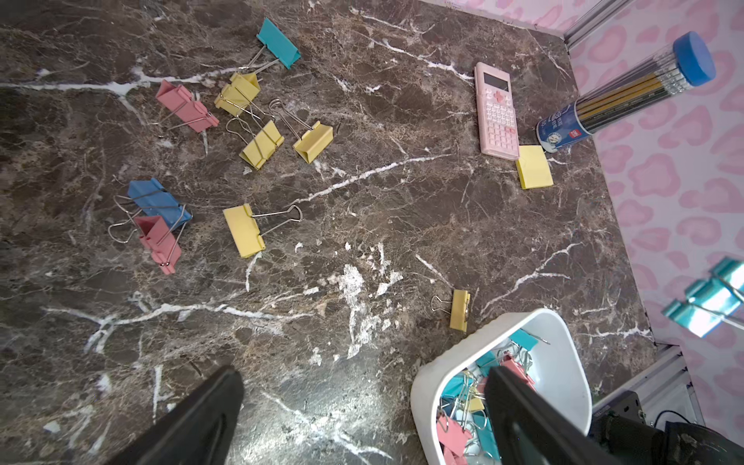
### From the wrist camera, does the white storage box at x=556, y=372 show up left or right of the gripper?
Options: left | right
right

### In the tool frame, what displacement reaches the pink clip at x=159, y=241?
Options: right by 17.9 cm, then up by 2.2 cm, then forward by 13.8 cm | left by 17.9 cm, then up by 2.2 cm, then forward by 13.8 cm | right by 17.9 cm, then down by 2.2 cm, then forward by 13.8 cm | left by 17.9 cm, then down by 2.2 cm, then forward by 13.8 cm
left by 17.9 cm, then down by 2.2 cm, then forward by 13.8 cm

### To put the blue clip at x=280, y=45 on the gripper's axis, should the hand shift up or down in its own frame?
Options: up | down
up

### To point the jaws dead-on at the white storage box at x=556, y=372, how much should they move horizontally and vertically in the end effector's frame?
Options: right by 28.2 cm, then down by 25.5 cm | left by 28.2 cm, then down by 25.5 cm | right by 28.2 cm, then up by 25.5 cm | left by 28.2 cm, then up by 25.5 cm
right by 28.2 cm, then down by 25.5 cm

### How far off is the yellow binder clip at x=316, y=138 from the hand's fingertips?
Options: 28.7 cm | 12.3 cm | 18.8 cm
28.7 cm

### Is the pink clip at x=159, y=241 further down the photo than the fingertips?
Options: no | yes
no

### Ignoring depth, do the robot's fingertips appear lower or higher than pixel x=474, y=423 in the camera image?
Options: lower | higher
higher

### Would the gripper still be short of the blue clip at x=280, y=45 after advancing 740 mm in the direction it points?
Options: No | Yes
No

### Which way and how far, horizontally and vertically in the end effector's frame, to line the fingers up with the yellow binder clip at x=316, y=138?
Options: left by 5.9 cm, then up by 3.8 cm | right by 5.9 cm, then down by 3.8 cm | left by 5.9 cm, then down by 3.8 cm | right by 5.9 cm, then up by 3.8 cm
left by 5.9 cm, then up by 3.8 cm

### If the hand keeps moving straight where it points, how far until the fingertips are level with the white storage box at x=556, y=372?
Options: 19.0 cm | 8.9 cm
19.0 cm

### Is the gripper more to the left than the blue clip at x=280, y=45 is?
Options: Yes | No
No

